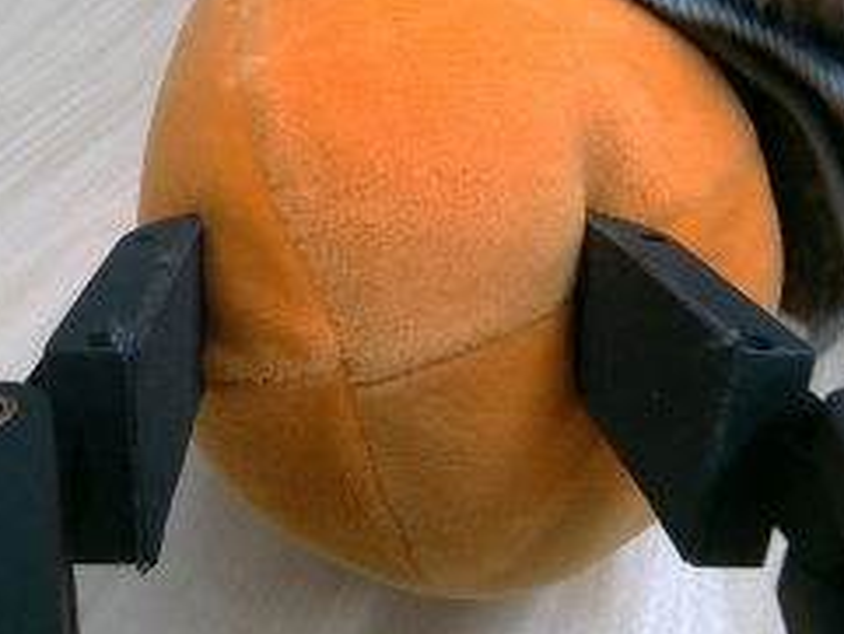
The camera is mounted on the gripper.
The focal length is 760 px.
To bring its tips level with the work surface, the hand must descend 3 inches.
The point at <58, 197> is 0 inches above the work surface.
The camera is 6 inches above the work surface.
